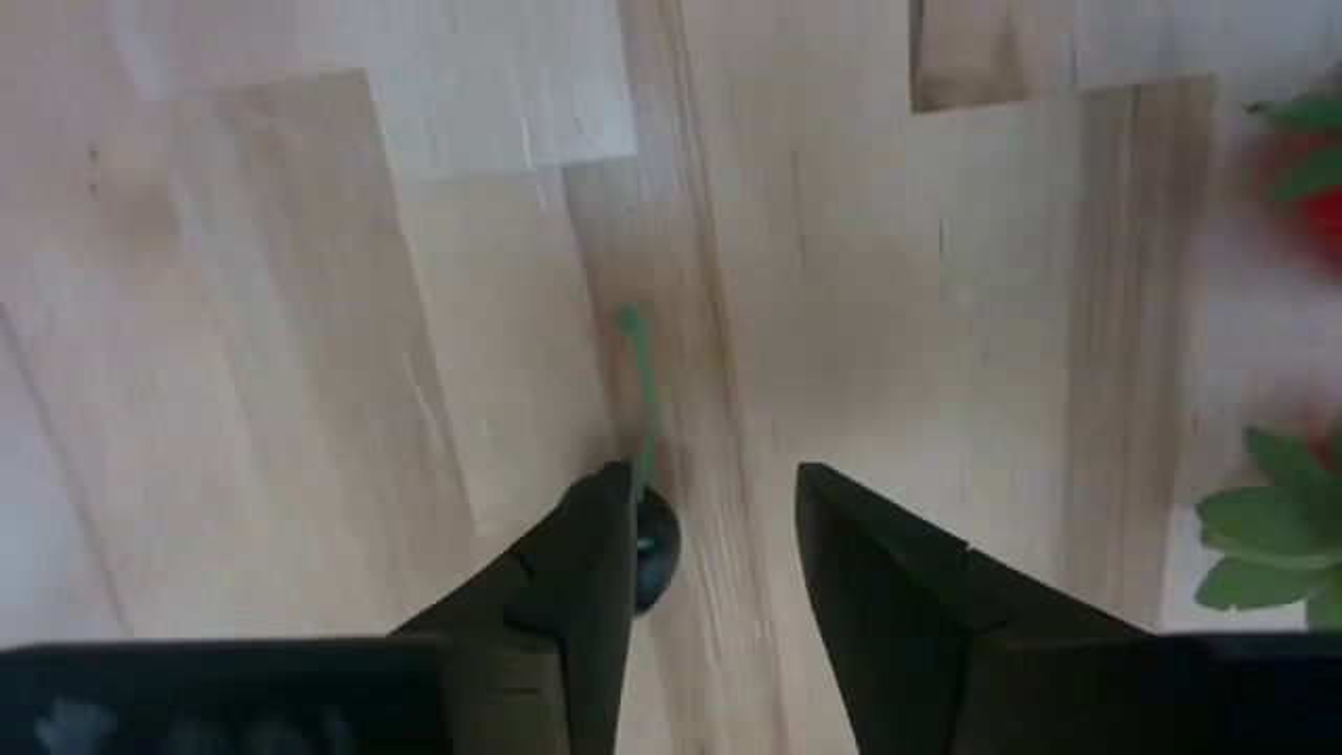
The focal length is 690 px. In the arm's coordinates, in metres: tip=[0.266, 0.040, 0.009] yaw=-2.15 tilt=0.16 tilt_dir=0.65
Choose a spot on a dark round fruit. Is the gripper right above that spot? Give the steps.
Dark round fruit: pixel (655, 550)
Where the gripper would land: (741, 441)
Error right in the image ≈ -0.015 m
Error up in the image ≈ -0.018 m
Image right, in the arm's axes = (cos(yaw), sin(yaw)) = (cos(-2.15), sin(-2.15)) = (-0.547, -0.837)
Image up, in the arm's axes = (-sin(yaw), cos(yaw)) = (0.837, -0.547)
Move = error right * image right + error up * image up = -0.015 * (-0.547, -0.837) + (-0.018) * (0.837, -0.547) = (-0.007, 0.022) m
Goal = tip + move = (0.266, 0.040) + (-0.007, 0.022) = (0.259, 0.062) m
Distance to move = sqrt((-0.007)^2 + 0.022^2) = 0.023 m
Lined up (within 0.02 m)? 0.023 >= 0.02, so no
